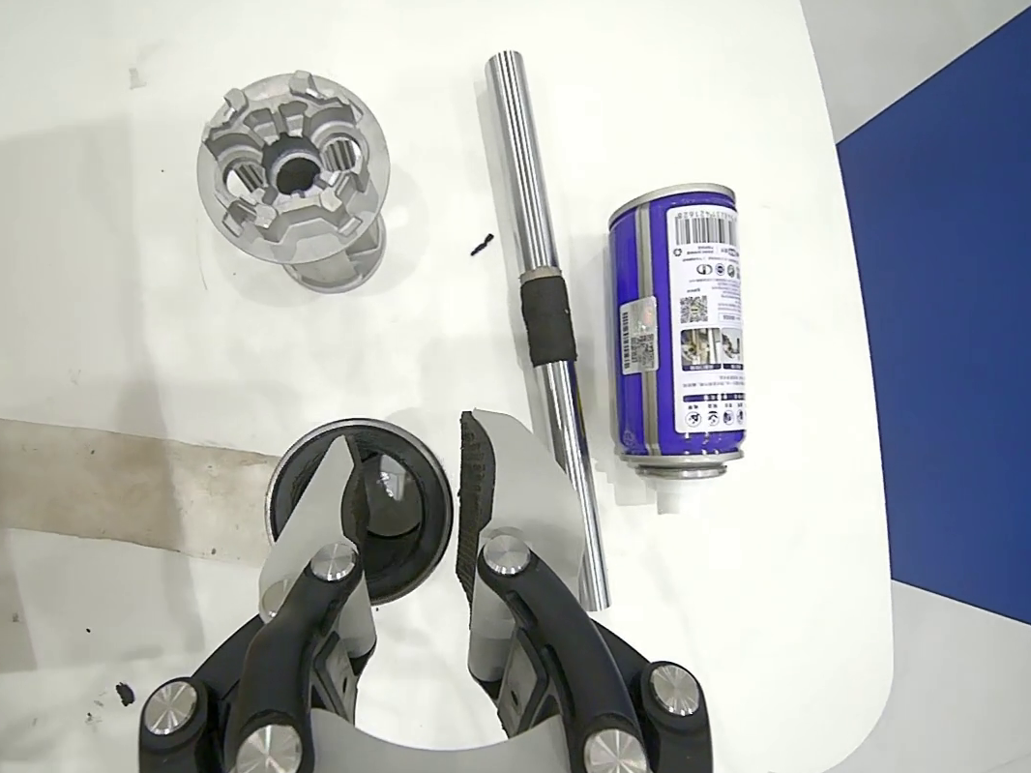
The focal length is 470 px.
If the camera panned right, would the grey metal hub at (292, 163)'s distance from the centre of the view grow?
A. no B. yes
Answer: B.
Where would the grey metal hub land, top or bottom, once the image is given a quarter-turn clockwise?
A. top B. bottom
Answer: A.
